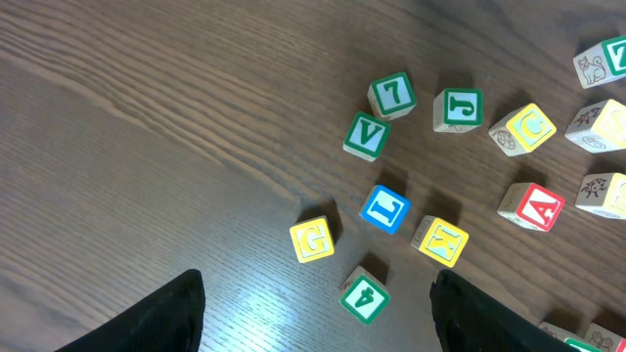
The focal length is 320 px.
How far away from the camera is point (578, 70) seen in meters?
0.278

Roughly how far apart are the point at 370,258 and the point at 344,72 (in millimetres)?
170

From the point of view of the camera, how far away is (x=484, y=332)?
0.068m

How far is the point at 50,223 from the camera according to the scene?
0.301 metres

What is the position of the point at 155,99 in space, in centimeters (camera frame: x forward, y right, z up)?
(30.2, -15.3, 7.4)

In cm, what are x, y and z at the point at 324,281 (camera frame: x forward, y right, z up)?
(28.2, 0.8, -9.3)

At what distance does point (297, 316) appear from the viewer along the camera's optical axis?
0.926 feet

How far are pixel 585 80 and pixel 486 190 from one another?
0.128 meters

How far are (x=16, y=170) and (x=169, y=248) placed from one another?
0.174 meters

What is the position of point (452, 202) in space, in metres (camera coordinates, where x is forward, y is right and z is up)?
(0.280, 0.121, -0.023)

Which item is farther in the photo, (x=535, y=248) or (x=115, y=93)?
(x=115, y=93)

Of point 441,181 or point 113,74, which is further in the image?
point 113,74

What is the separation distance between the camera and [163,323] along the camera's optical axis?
0.073 meters

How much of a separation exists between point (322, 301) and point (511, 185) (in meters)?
0.195

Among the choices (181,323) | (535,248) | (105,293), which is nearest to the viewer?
(181,323)

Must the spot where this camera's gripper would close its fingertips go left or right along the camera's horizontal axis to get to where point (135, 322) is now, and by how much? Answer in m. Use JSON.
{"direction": "left", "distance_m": 0.035}

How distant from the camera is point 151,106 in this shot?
0.991 feet

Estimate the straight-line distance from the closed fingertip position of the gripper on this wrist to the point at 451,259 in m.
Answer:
0.189

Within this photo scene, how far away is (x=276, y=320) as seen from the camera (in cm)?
28.3

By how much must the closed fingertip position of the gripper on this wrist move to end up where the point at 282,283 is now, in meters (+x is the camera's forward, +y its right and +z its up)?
(0.189, -0.029, -0.062)

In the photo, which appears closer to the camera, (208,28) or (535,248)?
(535,248)

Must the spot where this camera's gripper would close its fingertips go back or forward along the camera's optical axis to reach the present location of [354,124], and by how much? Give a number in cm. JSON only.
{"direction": "forward", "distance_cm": 16.3}

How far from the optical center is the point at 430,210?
28.0 cm

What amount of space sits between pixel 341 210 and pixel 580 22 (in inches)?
10.71

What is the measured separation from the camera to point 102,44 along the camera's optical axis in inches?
12.17

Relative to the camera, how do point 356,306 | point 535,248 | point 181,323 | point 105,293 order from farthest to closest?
point 105,293 → point 535,248 → point 356,306 → point 181,323

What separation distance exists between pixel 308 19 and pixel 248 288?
25.6cm
